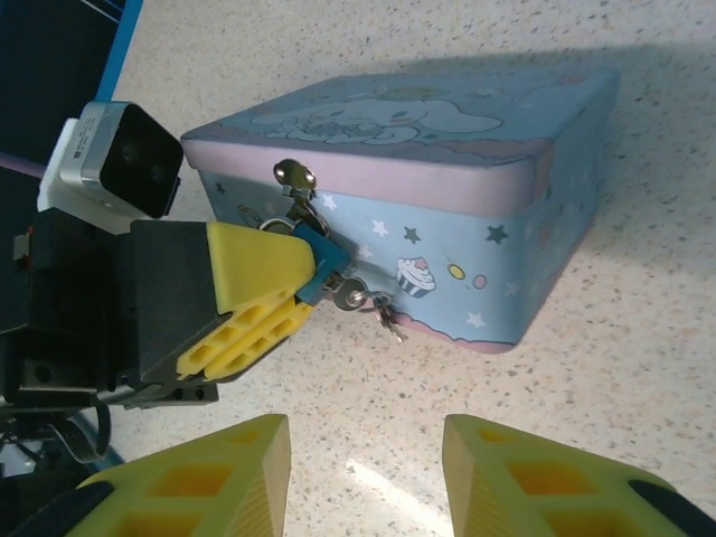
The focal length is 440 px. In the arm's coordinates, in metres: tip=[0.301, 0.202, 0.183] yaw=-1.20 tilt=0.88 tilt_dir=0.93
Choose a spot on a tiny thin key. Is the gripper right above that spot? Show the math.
Tiny thin key: at (389, 323)
Spot straight below the gripper: (540, 405)
Offset right in the image ≈ -0.041 m
Offset up in the image ≈ 0.037 m
Image right, in the arm's axes = (cos(yaw), sin(yaw)) = (cos(-1.20), sin(-1.20)) = (0.362, -0.932)
Image up, in the arm's axes = (-sin(yaw), cos(yaw)) = (0.932, 0.362)
Move = offset right · image right + offset up · image up = -0.041 · (0.362, -0.932) + 0.037 · (0.932, 0.362) = (0.020, 0.052) m
New position = tip + move = (0.301, 0.202) + (0.020, 0.052) = (0.321, 0.254) m
Distance to move = √(0.020² + 0.052²) = 0.056 m
Lined up (within 0.02 m)? 0.056 ≥ 0.02, so no
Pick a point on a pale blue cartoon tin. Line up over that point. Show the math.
Pale blue cartoon tin: at (448, 169)
Spot straight below the gripper: (540, 405)
Offset right in the image ≈ 0.012 m, after correcting for the viewing angle (in raw pixels, the point is left of the landing spot)
Offset up in the image ≈ 0.072 m
Image right, in the arm's axes = (cos(yaw), sin(yaw)) = (cos(-1.20), sin(-1.20)) = (0.362, -0.932)
Image up, in the arm's axes = (-sin(yaw), cos(yaw)) = (0.932, 0.362)
Move = offset right · image right + offset up · image up = 0.012 · (0.362, -0.932) + 0.072 · (0.932, 0.362) = (0.071, 0.015) m
New position = tip + move = (0.301, 0.202) + (0.071, 0.015) = (0.372, 0.217) m
Distance to move = √(0.071² + 0.015²) = 0.073 m
Already lined up (within 0.02 m)? 0.073 ≥ 0.02, so no
